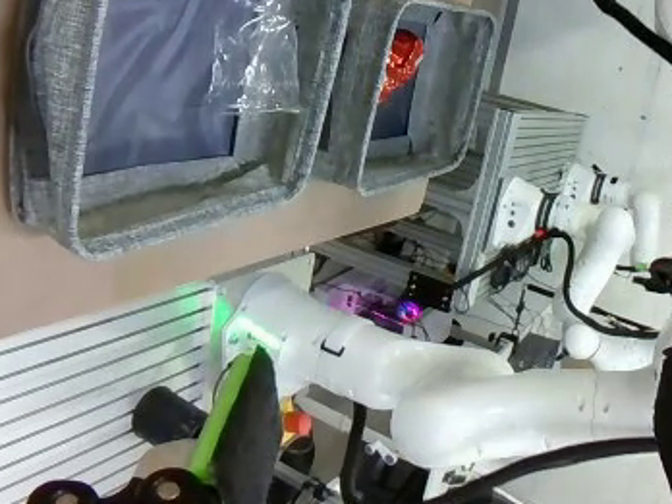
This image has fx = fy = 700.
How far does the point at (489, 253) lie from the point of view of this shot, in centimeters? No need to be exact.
207 centimeters
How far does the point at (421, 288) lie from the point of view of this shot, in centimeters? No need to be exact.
211 centimeters
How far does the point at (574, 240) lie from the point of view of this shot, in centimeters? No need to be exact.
197 centimeters
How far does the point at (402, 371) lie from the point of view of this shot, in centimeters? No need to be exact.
92 centimeters
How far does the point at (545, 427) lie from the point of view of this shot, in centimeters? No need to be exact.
82 centimeters
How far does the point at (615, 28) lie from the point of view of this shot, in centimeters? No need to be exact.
321 centimeters
